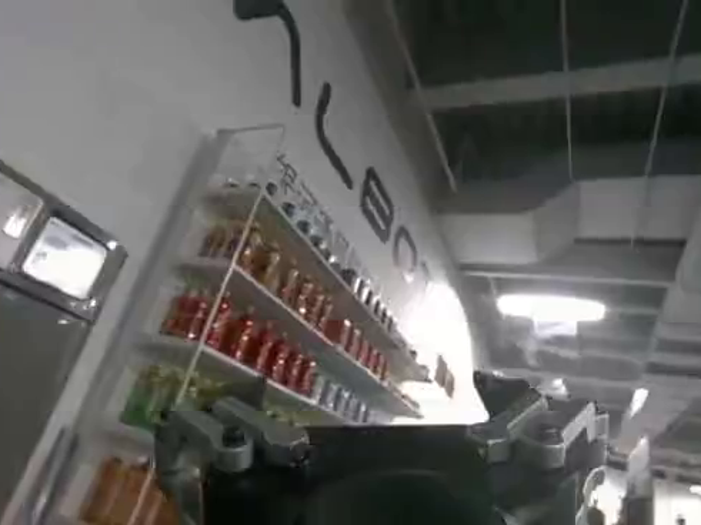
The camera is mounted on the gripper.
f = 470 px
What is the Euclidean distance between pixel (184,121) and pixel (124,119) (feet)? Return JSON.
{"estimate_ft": 0.9}

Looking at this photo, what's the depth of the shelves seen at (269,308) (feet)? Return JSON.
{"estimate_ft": 6.5}

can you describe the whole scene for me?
the view is tilted, looking up at a white wall with big dark lettering and shelves lined with cans or bottles in rows of different colours. a dark gripper shows at the bottom of the frame. overhead there's an industrial-looking ceiling with beams, ducts and bright lights.

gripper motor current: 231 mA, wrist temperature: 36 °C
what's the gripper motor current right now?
231 mA

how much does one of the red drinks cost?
i can't tell the price from this photo.

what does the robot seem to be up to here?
maybe picking drinks from a shelf

